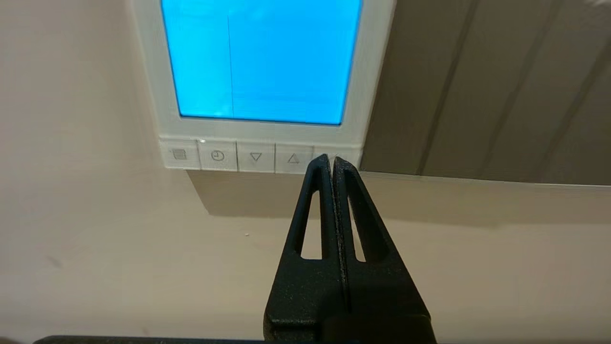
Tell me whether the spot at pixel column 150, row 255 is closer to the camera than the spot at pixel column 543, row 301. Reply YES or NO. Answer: YES
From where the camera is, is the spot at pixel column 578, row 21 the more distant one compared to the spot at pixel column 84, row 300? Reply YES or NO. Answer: NO
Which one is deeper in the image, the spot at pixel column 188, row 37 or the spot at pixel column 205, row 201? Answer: spot at pixel column 205, row 201
